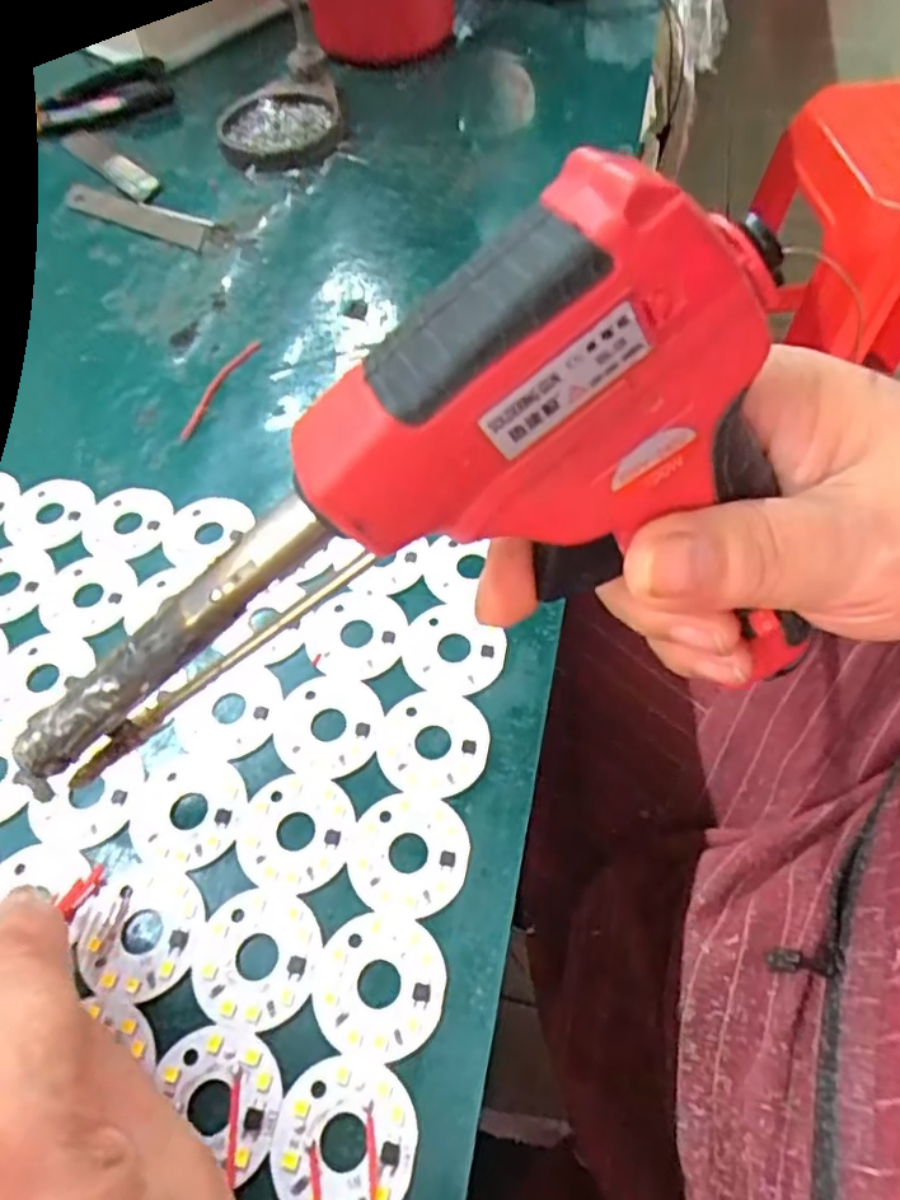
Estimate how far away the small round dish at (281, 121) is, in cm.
39.1
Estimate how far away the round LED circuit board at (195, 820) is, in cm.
19.9
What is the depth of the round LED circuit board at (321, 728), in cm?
21.0
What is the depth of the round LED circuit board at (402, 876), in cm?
18.9
